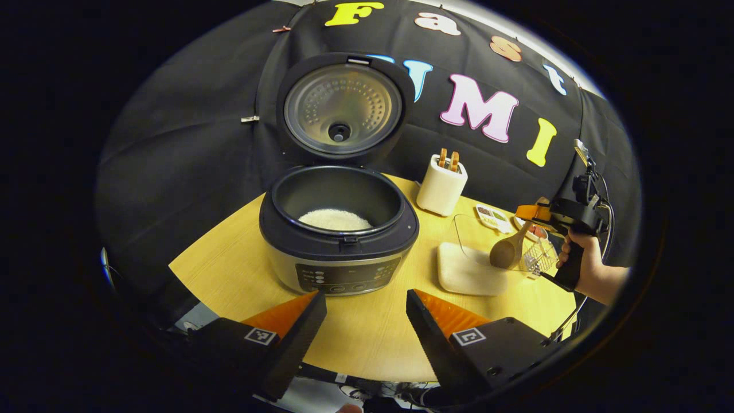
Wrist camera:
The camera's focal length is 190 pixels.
0.4 m — is pixel (333, 316) closer than that to the camera? Write 1 for yes and 0 for no. Answer: 1
From the camera, how far is pixel (258, 331) in m? Round it. Answer: Looks like 0.06 m.
Depth of pixel (364, 115) minus depth of pixel (273, 303) in m? Round it. Answer: Around 0.06 m, I think.
What's the depth to pixel (361, 334) in m? Round it. Answer: Roughly 0.21 m.
Compute the depth of pixel (330, 151) in camera coordinates. Use m. Round it. Answer: Maybe 0.33 m.
What's the camera depth reading for pixel (402, 211) in m? Round it. Answer: I'd estimate 0.25 m.
What is the true 3D distance from pixel (361, 334) to pixel (258, 331) in m? Round it. Answer: approx 0.21 m
What distance separates pixel (402, 211) from pixel (273, 303) in m? Round it. Answer: The distance is about 0.26 m.
